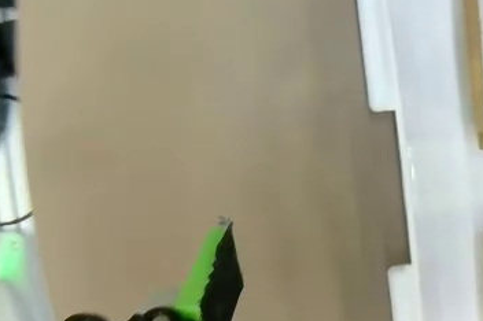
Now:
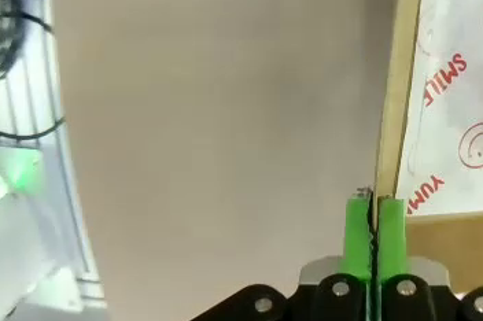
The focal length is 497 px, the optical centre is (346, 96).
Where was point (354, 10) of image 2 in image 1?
[297, 3]
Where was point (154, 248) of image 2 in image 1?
[118, 297]
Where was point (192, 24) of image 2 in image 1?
[145, 37]
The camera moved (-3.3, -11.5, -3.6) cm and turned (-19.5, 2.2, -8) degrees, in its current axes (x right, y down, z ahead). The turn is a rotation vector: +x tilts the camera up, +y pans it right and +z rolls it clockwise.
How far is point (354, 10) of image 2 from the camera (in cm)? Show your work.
Match in image 1: (297, 3)
Lens distortion: small
With the camera's turn undone = (297, 3) rotated by (19.5, -2.2, 8) degrees = (298, -201)
Disparity in y = -201 − 10 = -211 px
Pixels from centre = -201 − 96 = -297 px
Depth = (focal length × move down − pixels from centre × move ahead) / disparity = (497 × (-11.5) − (-297) × (-3.6)) / (-211) = (-5715.5 − 1069.2) / (-211) = -6784.7 / (-211) = 32.2 cm
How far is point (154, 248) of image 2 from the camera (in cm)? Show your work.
Match in image 1: (118, 297)
Lens distortion: too large to triangulate
Depth by eye ≈ 37.1 cm
